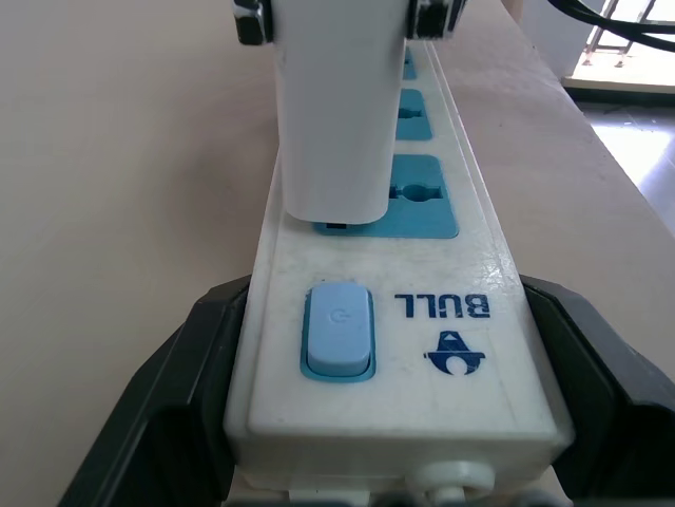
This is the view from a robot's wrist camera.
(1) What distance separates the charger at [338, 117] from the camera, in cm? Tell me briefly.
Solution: It's about 7 centimetres away.
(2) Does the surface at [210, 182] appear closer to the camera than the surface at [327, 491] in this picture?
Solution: No.
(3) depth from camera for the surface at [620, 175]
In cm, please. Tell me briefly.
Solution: It's 18 centimetres away.
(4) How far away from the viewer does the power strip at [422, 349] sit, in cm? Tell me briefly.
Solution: About 8 centimetres.
